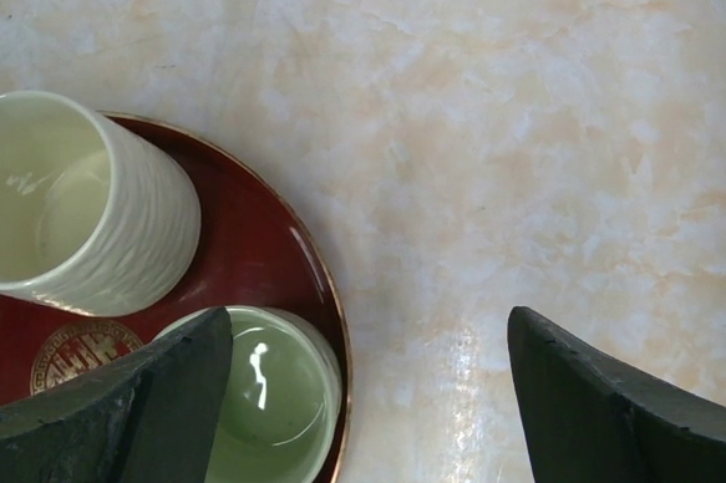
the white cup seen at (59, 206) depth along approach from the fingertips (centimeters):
11.3
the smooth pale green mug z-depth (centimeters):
30.1
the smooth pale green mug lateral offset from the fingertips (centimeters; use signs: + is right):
-5.4
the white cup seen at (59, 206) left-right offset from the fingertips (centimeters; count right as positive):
-16.3
